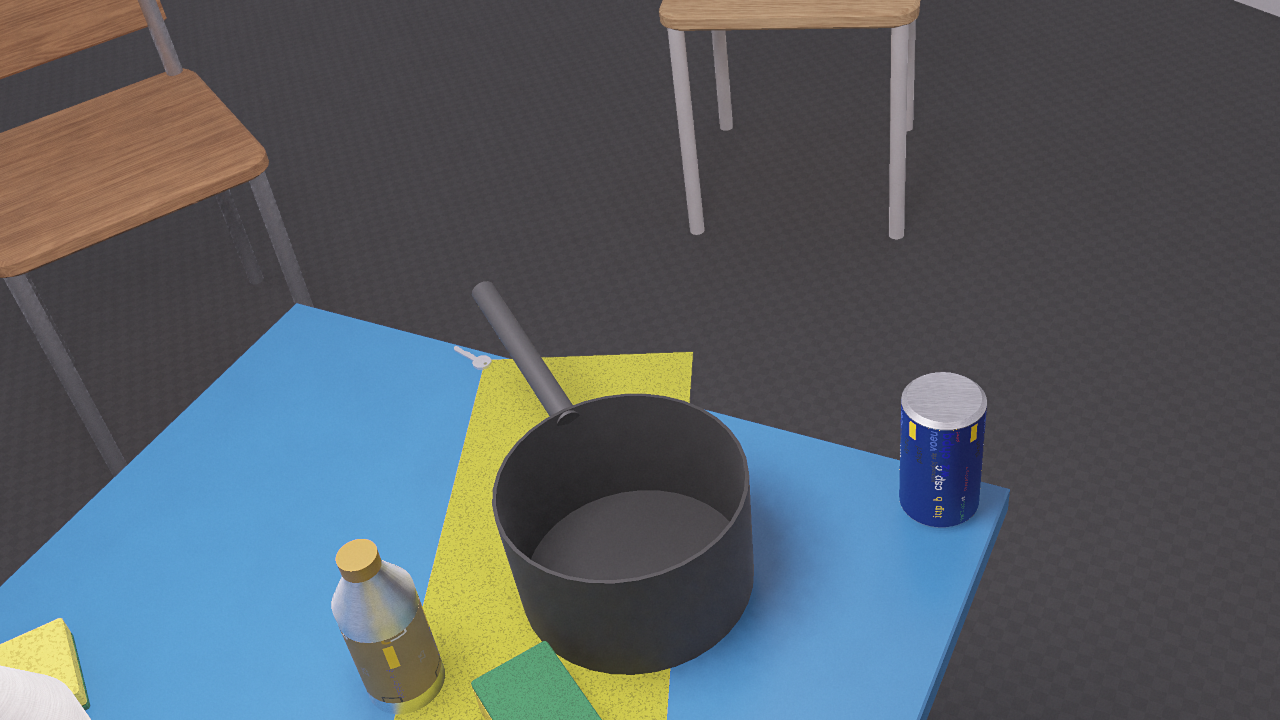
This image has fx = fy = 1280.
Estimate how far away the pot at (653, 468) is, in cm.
101.2
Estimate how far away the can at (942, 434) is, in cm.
109.0
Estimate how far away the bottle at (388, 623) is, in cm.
92.5
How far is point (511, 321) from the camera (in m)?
1.128
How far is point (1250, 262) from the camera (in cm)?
223.2
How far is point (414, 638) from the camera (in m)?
0.953
